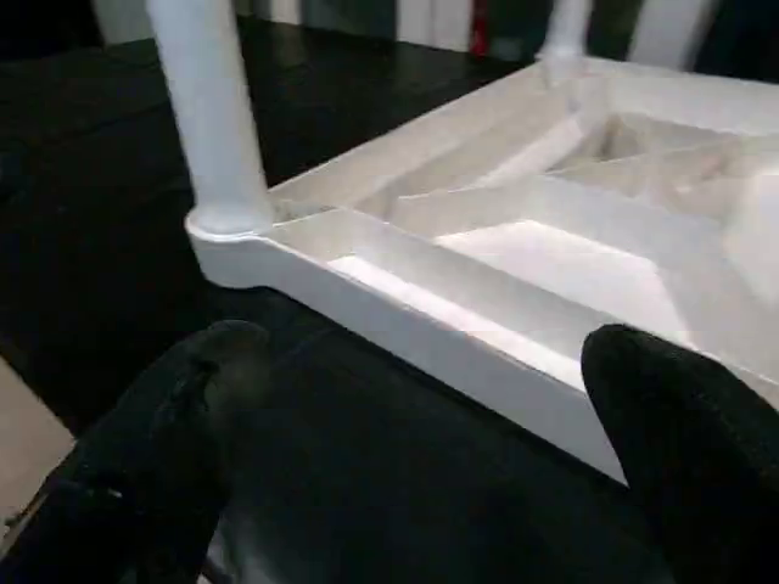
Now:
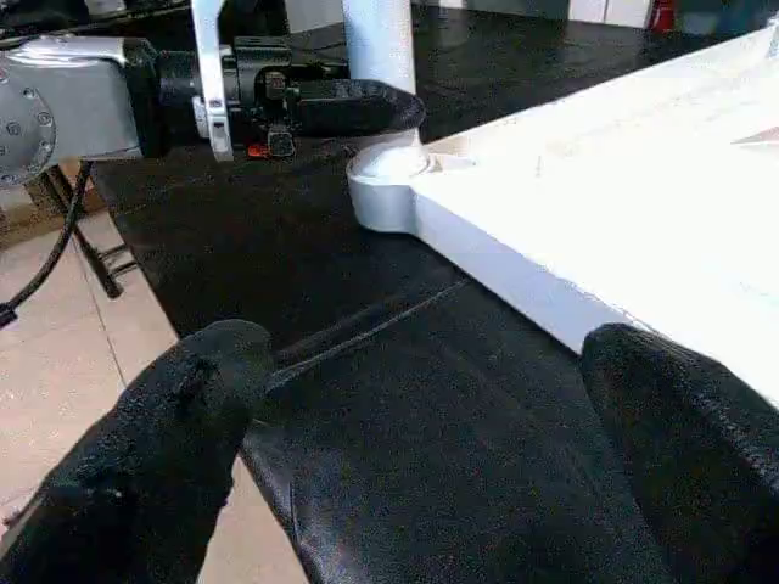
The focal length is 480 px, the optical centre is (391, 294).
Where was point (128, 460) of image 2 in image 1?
on the gripper
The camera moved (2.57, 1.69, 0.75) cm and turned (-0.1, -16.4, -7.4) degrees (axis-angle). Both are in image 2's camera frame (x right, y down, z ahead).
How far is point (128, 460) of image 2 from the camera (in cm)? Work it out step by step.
Match in image 1: it moves with the camera, so can't triangulate
Depth ≈ 6.4 cm
